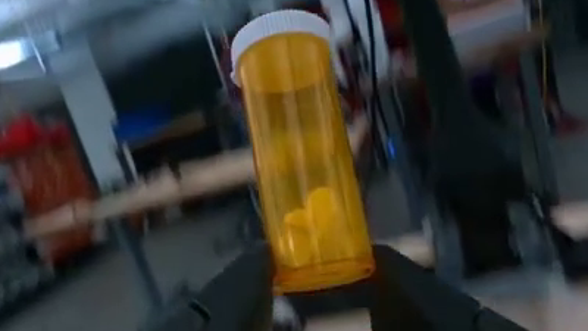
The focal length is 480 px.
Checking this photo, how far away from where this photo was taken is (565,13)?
15.754ft

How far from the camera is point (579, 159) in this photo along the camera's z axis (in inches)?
115.97

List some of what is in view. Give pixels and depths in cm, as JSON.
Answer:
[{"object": "amber medicine bottle", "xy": [300, 156], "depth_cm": 10.4}]

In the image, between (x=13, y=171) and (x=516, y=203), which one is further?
(x=13, y=171)

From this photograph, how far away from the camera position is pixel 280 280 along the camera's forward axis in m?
0.10

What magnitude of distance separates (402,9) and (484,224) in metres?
0.24

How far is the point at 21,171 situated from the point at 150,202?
210.1cm

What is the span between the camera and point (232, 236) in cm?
356.6

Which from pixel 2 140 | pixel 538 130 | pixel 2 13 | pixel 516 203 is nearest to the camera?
pixel 516 203

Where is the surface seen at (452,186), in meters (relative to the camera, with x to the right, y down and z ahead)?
(0.154, 0.020, 0.465)

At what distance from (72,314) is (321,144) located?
3.62m

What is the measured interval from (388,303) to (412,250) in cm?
59.2

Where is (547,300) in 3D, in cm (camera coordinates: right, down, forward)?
(25.0, 13.4, 46.5)

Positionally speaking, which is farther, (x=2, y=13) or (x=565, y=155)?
(x=2, y=13)

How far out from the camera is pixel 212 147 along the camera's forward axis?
10.905 feet

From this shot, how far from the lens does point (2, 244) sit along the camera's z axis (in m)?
3.56

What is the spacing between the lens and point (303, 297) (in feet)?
1.92

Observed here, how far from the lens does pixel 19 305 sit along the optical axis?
355.3 cm
